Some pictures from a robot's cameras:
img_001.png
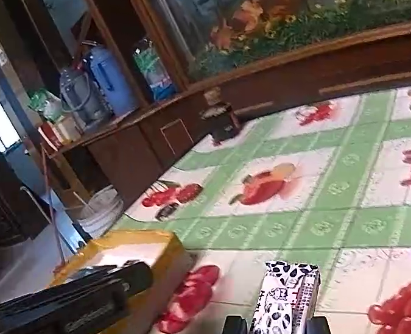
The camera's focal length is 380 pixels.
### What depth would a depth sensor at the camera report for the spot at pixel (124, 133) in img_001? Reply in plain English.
The picture puts the spot at pixel (124, 133) in img_001 at a depth of 5.4 ft.

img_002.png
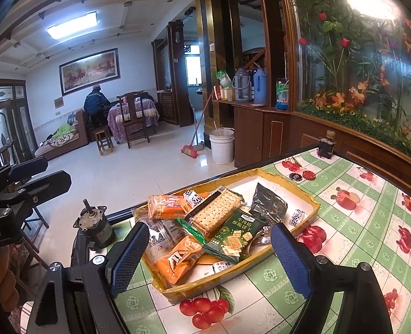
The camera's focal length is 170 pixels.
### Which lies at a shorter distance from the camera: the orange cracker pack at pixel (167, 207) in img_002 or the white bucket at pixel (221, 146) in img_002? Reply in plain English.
Looking at the orange cracker pack at pixel (167, 207) in img_002 and the white bucket at pixel (221, 146) in img_002, the camera sits closer to the orange cracker pack.

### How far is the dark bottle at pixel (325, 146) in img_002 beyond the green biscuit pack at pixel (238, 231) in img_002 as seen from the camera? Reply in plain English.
Compared with the green biscuit pack at pixel (238, 231) in img_002, the dark bottle at pixel (325, 146) in img_002 is farther from the lens by 0.9 ft.

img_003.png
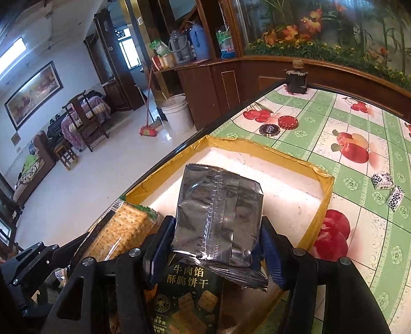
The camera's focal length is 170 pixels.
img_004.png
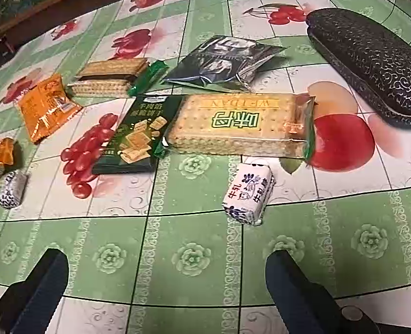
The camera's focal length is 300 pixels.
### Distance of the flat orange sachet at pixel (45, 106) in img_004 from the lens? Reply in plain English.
The flat orange sachet at pixel (45, 106) in img_004 appears at a camera distance of 0.9 ft.

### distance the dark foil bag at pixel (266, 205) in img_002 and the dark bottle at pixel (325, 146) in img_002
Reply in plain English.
From the dark foil bag at pixel (266, 205) in img_002 to the dark bottle at pixel (325, 146) in img_002 it is 1.4 ft.

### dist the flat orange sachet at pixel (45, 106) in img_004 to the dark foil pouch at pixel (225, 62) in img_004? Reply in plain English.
Measured in 3D, the distance from the flat orange sachet at pixel (45, 106) in img_004 to the dark foil pouch at pixel (225, 62) in img_004 is 0.6 ft.

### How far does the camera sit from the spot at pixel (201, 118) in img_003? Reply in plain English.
The picture puts the spot at pixel (201, 118) in img_003 at a depth of 5.4 ft.

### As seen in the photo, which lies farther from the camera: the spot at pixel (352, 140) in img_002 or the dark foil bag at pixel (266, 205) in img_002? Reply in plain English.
Seen from the camera, of the spot at pixel (352, 140) in img_002 and the dark foil bag at pixel (266, 205) in img_002 the further one is the spot at pixel (352, 140) in img_002.

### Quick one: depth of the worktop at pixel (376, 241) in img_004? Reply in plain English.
In camera coordinates, the worktop at pixel (376, 241) in img_004 has a depth of 0.5 ft.

